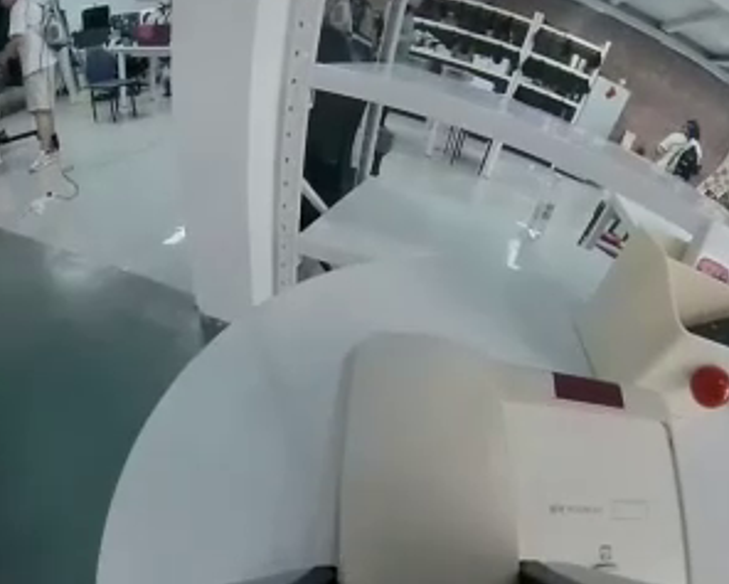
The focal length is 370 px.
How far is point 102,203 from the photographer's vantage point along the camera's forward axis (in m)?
2.192

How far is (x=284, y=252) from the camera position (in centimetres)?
112.2

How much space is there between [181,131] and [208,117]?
9.2 centimetres

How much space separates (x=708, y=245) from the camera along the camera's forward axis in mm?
233

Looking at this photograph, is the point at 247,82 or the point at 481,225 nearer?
the point at 247,82

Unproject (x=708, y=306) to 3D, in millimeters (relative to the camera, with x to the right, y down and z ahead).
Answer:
(260, -4, 217)

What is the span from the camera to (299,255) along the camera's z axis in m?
1.115

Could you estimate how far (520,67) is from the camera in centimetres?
482.4

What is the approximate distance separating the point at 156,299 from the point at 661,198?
5.165ft

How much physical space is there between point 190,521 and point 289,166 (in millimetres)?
927

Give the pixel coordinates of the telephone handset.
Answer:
[424, 558]

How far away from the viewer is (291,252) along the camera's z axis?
1.118 m

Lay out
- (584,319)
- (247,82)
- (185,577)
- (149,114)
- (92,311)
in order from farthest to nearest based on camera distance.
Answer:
1. (149,114)
2. (92,311)
3. (247,82)
4. (584,319)
5. (185,577)

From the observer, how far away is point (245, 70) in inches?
29.33

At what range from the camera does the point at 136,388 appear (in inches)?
39.48

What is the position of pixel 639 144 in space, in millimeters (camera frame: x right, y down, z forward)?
(3966, -2473, 4752)

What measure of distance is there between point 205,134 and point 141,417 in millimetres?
730

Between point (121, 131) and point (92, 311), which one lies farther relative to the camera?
point (121, 131)
